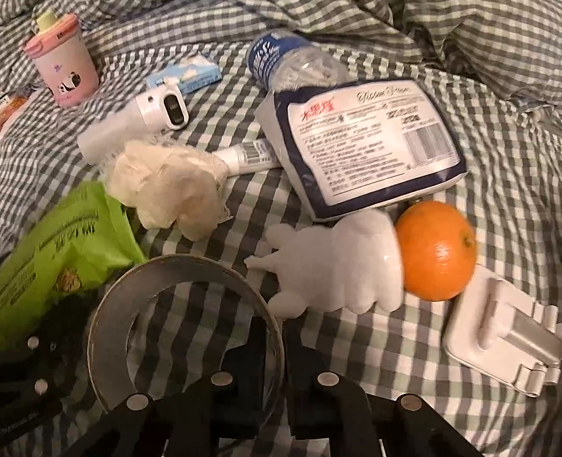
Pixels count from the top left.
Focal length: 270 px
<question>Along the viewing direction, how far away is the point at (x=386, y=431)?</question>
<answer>Looks like 5.8 cm.</answer>
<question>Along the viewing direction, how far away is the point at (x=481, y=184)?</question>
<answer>Looks like 18.2 cm.</answer>
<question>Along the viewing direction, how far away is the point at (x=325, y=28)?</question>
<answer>Looks like 27.0 cm.</answer>
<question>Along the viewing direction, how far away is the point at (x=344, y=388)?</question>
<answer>Looks like 6.9 cm.</answer>
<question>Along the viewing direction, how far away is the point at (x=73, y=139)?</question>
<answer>Looks like 21.8 cm.</answer>
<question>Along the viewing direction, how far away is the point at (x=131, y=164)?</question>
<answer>Looks like 15.0 cm.</answer>
